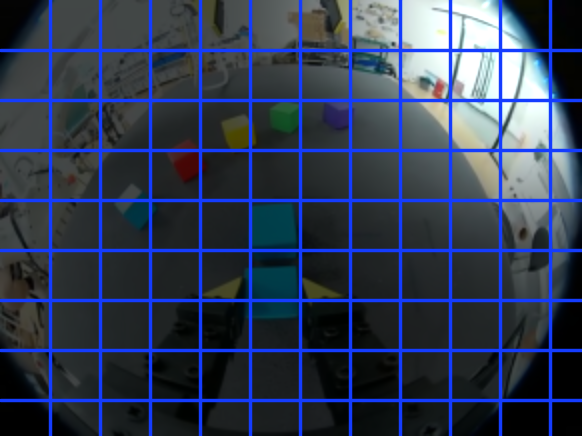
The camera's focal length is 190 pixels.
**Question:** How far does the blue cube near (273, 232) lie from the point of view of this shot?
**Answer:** 4.8 in

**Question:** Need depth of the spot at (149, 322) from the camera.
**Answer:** 4.3 in

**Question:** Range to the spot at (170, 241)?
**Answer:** 6.0 in

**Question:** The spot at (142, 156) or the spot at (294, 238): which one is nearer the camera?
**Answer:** The spot at (294, 238)

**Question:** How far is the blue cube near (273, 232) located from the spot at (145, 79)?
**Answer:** 203.8 in

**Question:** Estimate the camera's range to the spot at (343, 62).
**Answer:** 98.0 in

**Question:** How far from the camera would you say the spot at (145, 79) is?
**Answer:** 112.8 in

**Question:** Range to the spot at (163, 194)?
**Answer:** 7.3 in

